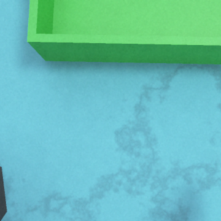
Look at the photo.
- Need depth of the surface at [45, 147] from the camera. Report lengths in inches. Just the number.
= 6
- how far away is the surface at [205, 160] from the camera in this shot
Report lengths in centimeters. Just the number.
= 16
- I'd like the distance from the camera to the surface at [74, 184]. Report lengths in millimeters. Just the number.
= 159
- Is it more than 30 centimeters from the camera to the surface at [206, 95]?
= nope
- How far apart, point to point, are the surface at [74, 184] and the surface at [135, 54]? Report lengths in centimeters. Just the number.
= 8
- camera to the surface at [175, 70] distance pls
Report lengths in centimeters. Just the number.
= 16
